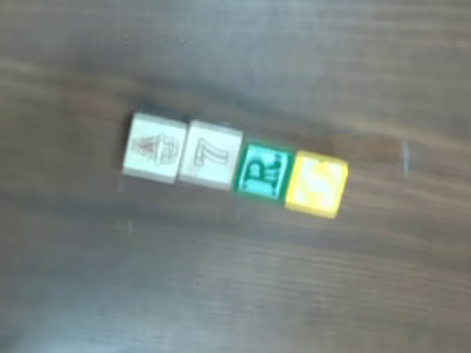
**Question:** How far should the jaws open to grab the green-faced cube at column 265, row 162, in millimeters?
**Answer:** Just about 28 mm.

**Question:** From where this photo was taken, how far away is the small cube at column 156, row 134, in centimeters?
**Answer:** The depth is 31.2 cm.

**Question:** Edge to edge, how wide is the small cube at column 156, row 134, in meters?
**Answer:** Best guess: 0.028 m.

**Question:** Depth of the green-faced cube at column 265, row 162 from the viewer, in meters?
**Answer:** Depth: 0.319 m.

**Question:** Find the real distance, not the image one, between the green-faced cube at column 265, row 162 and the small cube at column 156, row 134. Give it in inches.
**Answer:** 2.4 in or so.

